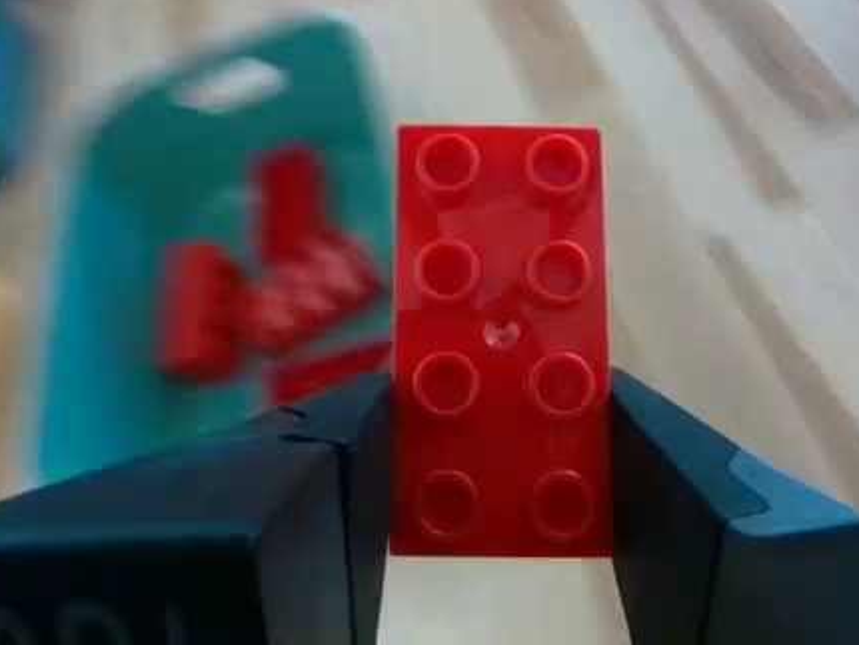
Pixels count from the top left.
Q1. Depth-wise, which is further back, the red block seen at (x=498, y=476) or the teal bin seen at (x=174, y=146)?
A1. teal bin

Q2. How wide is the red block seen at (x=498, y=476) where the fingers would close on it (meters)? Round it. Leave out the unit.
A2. 0.03

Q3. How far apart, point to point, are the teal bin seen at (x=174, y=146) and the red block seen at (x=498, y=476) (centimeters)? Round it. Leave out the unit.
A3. 30

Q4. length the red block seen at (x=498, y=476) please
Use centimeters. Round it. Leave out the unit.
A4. 6

